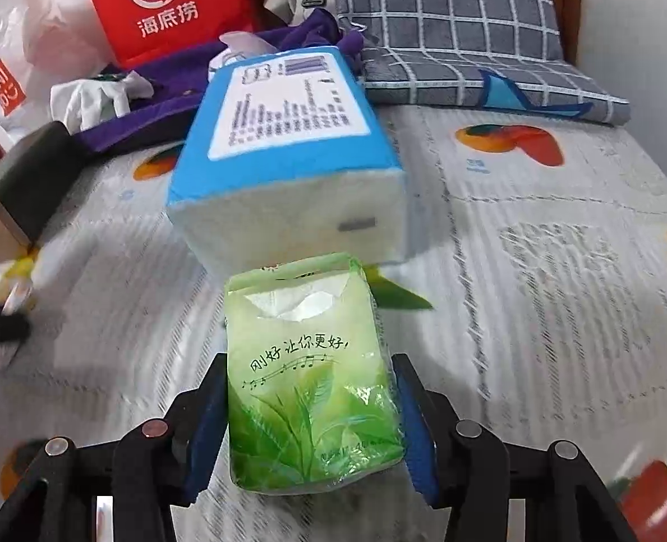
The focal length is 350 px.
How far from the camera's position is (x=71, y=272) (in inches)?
7.07

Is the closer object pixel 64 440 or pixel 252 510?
pixel 64 440

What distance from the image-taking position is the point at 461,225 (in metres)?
0.168

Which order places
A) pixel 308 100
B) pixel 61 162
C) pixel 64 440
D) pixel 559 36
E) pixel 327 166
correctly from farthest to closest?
pixel 559 36, pixel 61 162, pixel 308 100, pixel 327 166, pixel 64 440

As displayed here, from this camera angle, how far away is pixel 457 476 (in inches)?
2.53

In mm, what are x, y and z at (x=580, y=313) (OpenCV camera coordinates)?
(115, 19, 129)

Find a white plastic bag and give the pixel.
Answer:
(7, 38)

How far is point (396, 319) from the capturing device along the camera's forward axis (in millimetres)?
140

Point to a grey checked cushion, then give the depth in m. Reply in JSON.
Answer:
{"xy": [445, 5], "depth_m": 0.283}

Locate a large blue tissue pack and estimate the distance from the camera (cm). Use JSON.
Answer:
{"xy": [288, 155], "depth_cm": 12.2}

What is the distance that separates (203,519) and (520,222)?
200 mm

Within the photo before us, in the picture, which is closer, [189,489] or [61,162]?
[189,489]

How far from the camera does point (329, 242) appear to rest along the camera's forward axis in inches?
5.66

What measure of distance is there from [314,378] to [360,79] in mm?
225

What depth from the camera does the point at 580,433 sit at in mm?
98

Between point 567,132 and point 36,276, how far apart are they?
1.412ft

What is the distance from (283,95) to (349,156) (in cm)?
6.5

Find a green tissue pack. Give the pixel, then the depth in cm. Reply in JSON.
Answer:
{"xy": [310, 386], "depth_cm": 9.9}

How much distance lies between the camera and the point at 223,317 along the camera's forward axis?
0.148m

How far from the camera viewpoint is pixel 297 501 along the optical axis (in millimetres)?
99

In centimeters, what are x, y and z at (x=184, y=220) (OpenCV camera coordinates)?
(-5.8, -2.0, 12.6)
